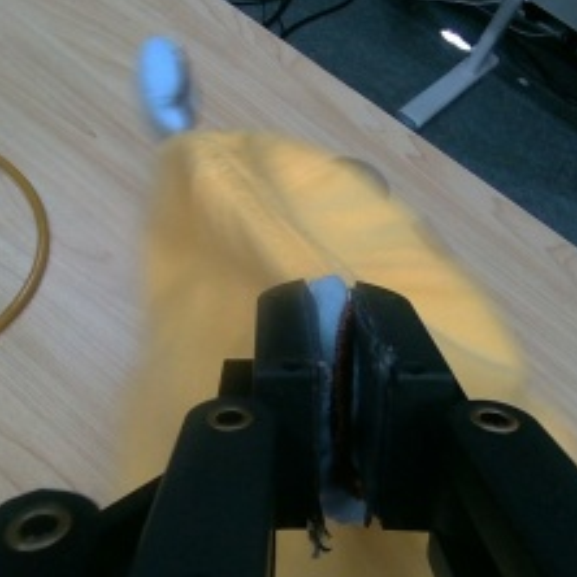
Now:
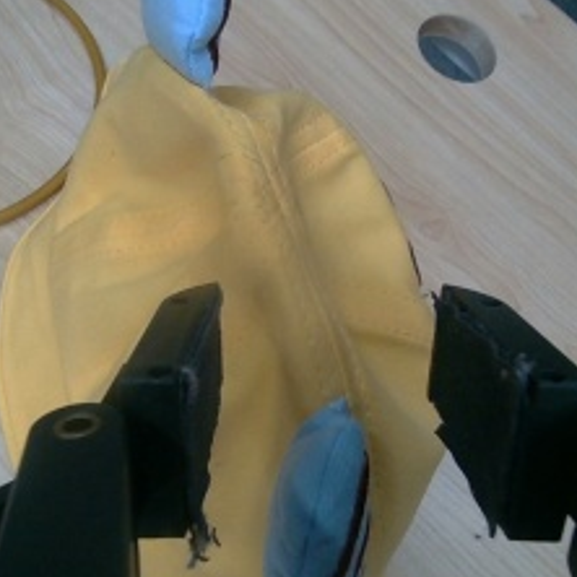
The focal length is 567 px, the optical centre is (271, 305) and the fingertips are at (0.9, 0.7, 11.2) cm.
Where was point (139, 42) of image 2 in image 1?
[78, 192]
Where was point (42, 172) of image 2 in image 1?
out of view
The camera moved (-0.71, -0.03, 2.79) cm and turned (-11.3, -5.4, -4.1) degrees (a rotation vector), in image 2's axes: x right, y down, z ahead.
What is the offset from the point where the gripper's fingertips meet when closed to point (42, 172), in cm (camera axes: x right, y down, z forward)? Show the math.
Match in image 1: out of view, so can't triangulate
Depth by eye: about 25.8 cm
Right of the camera = (x - centre x) * depth / focal length = (42 - 271) * 25.8 / 567 = -10.4 cm
Down from the camera = (y - centre y) * depth / focal length = (172 - 305) * 25.8 / 567 = -6.1 cm
Offset = (right, down, depth) - fingertips = (-10.4, -6.1, 25.8) - (0.9, 0.7, 11.2) = (-11.3, -6.8, 14.6) cm
Between the fingers? no
